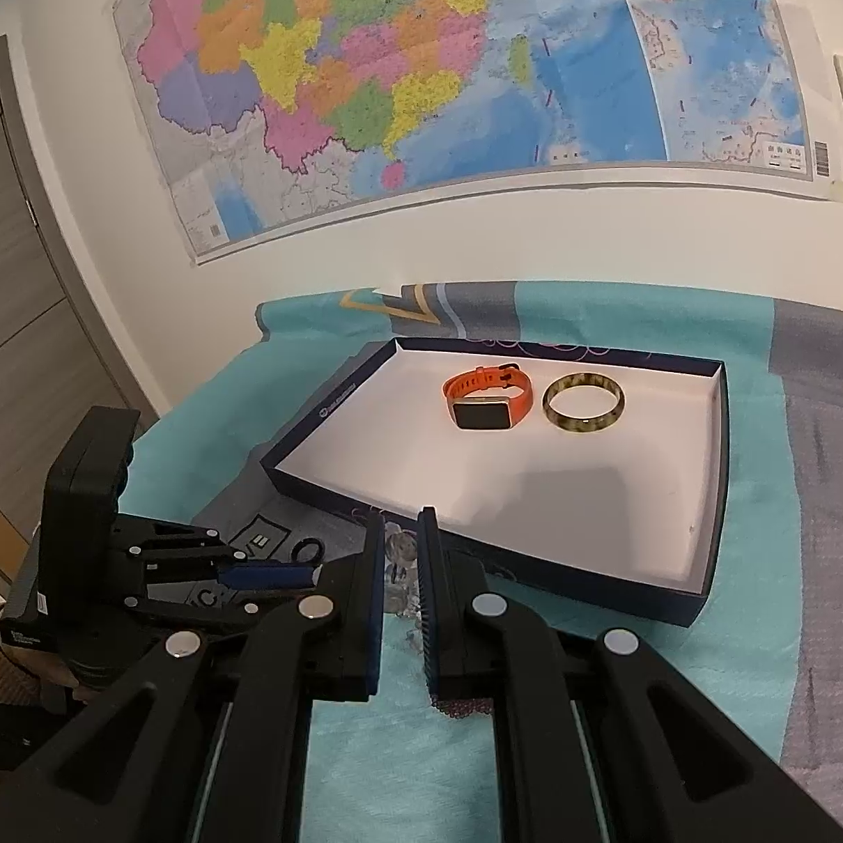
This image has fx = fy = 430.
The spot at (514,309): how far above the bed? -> 2.1 centimeters
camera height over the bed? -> 19.9 centimeters
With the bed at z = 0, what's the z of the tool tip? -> 9.8 centimeters
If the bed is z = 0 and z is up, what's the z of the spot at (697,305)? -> 3.3 centimeters
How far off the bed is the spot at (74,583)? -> 11.4 centimeters
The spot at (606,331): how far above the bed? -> 0.0 centimeters
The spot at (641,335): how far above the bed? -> 0.0 centimeters
